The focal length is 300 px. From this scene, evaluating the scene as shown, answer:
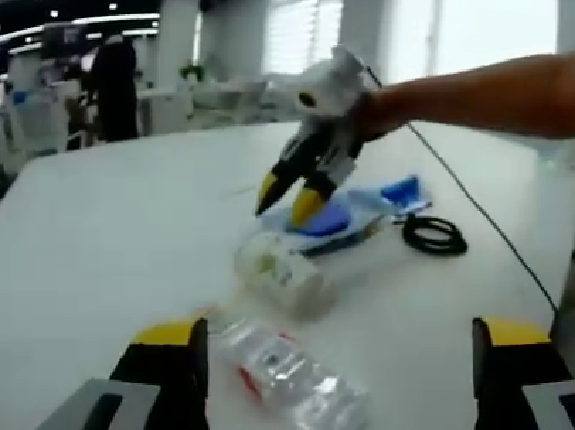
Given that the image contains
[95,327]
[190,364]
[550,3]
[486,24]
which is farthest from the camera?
[486,24]

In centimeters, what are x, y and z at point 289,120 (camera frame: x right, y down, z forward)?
(0.6, -88.5, 275.0)

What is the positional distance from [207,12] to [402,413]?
6.913 meters

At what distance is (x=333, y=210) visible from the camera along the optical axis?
491 mm

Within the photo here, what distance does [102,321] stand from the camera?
0.268 metres

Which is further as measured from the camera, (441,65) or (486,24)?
(441,65)

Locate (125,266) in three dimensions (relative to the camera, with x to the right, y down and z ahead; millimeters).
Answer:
(-220, 71, 359)

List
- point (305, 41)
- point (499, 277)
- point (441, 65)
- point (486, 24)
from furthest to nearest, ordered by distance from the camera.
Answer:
point (305, 41), point (441, 65), point (486, 24), point (499, 277)

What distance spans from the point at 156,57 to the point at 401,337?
6030 millimetres

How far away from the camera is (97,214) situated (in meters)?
0.475

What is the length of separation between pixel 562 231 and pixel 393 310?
503 millimetres

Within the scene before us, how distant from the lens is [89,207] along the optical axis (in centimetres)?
49.6

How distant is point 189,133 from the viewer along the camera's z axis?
3.423 ft

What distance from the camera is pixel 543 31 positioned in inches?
51.09

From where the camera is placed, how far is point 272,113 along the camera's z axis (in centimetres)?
288.8

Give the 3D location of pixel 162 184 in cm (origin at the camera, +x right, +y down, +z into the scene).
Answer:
(-27.2, -6.0, 60.6)

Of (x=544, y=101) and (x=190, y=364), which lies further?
(x=544, y=101)

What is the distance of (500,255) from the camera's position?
39.4 cm

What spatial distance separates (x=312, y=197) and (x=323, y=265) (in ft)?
0.383

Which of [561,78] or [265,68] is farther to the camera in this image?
[265,68]

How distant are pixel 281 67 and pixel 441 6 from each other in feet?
8.122

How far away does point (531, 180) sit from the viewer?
0.764m

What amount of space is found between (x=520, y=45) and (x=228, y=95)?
277.0 centimetres
